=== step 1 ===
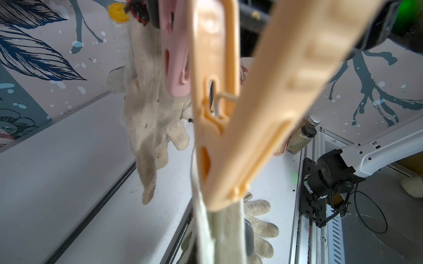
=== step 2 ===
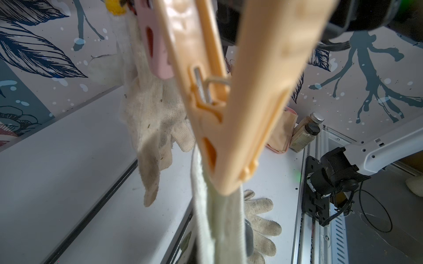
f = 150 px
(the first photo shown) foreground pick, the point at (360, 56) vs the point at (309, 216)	the point at (309, 216)
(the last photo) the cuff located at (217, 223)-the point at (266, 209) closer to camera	the cuff located at (217, 223)
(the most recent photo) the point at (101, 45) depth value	504 millimetres
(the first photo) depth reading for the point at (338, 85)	557 millimetres
